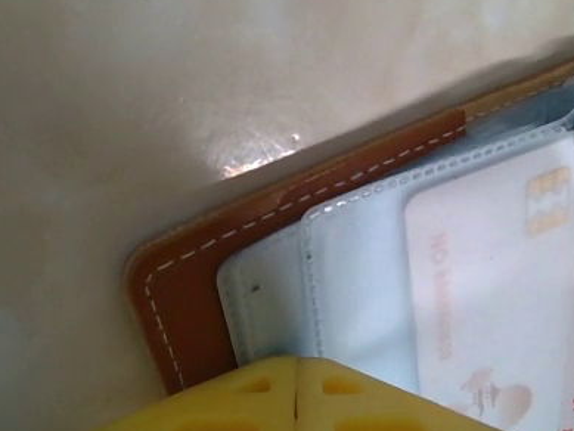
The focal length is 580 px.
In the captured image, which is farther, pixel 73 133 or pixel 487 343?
pixel 487 343

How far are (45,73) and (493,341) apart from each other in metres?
0.085

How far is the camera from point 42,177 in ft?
0.214

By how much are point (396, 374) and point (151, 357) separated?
42 millimetres

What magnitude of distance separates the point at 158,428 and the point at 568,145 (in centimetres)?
7.5

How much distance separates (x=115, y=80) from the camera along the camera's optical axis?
0.212 feet

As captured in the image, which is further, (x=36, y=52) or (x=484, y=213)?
(x=484, y=213)

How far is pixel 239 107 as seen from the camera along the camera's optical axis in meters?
0.074

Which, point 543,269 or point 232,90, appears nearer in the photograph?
point 232,90

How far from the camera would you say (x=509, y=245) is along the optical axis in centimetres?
9.6

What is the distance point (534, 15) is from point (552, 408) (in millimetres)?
79

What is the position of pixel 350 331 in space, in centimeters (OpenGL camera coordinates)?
(1.0, -1.8, -9.2)

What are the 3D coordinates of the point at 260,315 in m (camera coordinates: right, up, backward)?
(-0.004, -0.014, -0.084)

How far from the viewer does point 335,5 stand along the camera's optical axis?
0.074 metres

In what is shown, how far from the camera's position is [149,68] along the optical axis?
0.216ft

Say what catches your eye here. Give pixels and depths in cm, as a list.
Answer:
- gold chip [548,201]: 9.6 cm
- card holder [176,303]: 7.9 cm

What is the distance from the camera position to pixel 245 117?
75mm

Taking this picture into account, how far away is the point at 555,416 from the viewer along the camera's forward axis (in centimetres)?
12.4
